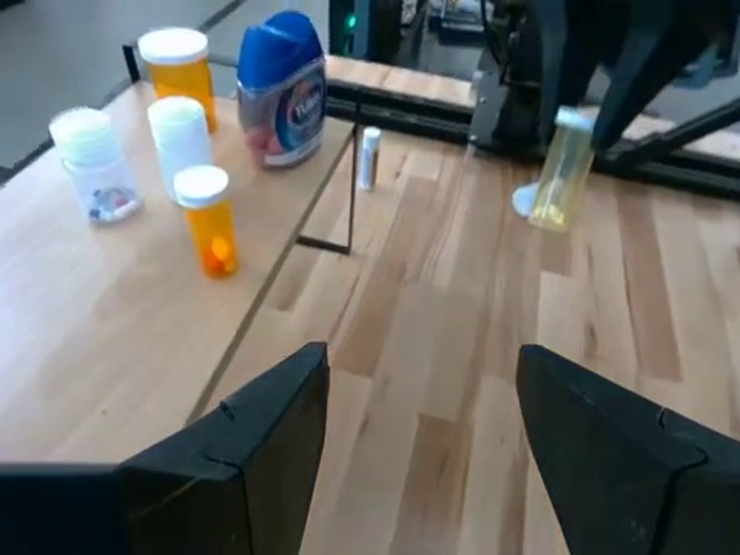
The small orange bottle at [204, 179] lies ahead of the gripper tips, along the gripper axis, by 157 mm.
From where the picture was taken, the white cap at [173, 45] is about 341 mm away.
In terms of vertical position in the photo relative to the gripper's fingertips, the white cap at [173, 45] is further up.
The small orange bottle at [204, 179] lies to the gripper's left.
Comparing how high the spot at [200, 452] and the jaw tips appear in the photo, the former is lower.
